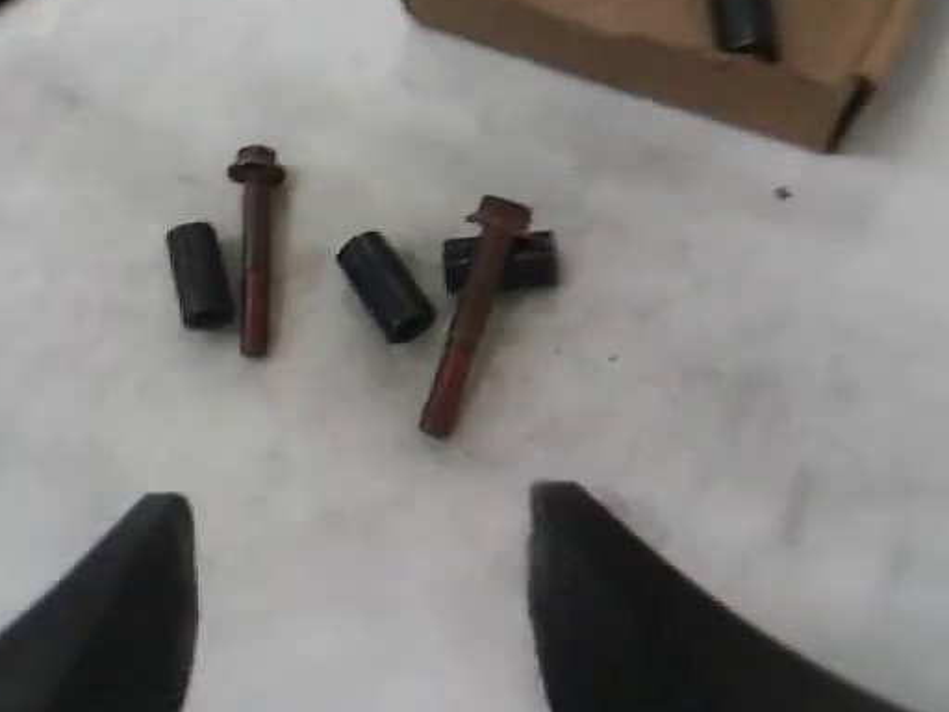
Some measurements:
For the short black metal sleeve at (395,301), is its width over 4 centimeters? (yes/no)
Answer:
No.
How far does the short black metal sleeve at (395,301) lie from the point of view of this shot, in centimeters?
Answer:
27.6 centimeters.
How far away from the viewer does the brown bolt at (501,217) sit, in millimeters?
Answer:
264 millimeters.
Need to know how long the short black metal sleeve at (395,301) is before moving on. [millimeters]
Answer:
36 millimeters.
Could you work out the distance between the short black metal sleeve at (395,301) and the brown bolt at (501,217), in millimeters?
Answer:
41 millimeters.
